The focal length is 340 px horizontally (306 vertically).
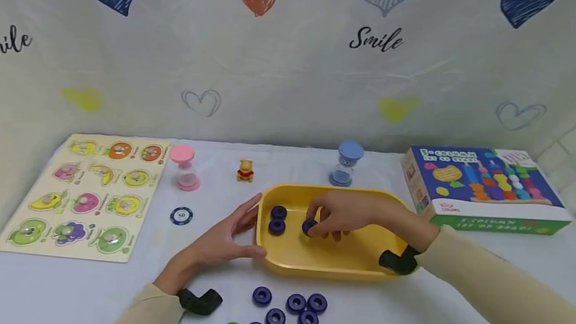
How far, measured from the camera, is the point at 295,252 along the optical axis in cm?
55.2

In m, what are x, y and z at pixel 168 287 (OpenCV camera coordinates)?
(-0.162, 0.189, 0.439)

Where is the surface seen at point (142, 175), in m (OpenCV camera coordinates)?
(-0.284, 0.029, 0.629)

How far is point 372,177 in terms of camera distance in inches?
26.57

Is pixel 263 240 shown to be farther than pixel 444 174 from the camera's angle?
No

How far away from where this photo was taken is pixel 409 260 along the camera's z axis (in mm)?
440

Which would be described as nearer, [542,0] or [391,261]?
[391,261]

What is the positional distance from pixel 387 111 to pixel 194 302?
51.2 cm

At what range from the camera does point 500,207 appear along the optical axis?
593 millimetres

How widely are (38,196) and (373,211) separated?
58.5cm

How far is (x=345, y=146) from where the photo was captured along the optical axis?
607 millimetres

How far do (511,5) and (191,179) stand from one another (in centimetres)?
59.2

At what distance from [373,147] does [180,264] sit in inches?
19.01

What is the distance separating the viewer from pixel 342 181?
662mm

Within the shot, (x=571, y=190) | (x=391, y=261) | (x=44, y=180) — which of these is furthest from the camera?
(x=571, y=190)

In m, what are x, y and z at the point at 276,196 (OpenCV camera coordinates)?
(-0.020, 0.066, 0.574)

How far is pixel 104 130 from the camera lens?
0.691m

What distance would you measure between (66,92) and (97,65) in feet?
0.334

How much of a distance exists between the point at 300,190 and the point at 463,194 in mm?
276

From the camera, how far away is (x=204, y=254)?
0.472m

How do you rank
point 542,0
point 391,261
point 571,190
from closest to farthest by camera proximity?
point 391,261 → point 542,0 → point 571,190

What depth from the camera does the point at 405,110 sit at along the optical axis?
68.6 centimetres

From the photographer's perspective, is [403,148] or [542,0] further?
[403,148]
